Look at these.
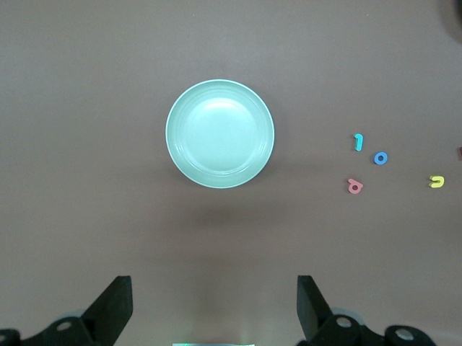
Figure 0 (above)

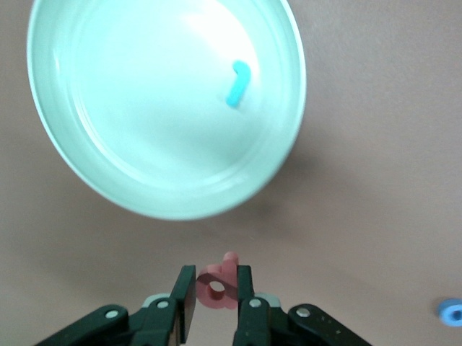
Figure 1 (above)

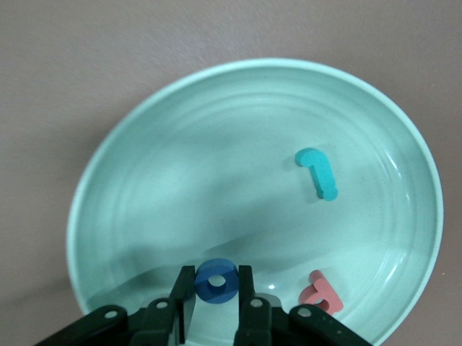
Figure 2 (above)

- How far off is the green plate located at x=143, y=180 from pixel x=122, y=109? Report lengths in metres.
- 0.038 m
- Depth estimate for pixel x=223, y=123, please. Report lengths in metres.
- 0.145 m
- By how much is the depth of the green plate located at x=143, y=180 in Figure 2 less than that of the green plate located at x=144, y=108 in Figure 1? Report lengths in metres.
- 0.074 m
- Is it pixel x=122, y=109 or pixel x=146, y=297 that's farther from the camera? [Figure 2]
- pixel x=146, y=297
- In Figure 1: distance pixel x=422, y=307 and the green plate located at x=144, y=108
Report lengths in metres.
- 0.302 m
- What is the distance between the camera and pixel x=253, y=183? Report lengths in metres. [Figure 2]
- 0.157 m
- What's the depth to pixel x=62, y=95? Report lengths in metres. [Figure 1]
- 0.213 m
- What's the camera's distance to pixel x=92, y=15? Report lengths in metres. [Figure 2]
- 0.130 m
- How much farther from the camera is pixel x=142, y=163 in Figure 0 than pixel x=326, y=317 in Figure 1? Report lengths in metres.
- 0.441 m
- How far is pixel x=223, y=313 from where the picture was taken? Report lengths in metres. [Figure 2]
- 0.177 m
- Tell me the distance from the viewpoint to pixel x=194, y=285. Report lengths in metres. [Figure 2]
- 0.152 m
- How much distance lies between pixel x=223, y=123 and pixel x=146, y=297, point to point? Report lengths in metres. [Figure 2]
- 0.112 m
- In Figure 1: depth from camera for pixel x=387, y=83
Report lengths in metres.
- 0.198 m
